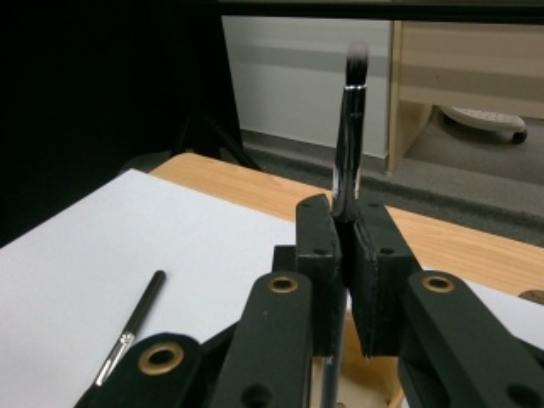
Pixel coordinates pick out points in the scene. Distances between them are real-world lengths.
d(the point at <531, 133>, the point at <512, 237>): 0.787 m
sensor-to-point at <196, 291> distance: 0.364 m
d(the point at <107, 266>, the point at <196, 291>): 0.115 m
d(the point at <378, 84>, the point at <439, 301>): 1.401 m
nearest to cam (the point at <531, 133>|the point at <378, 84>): the point at <378, 84>
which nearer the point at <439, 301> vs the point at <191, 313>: the point at <439, 301>
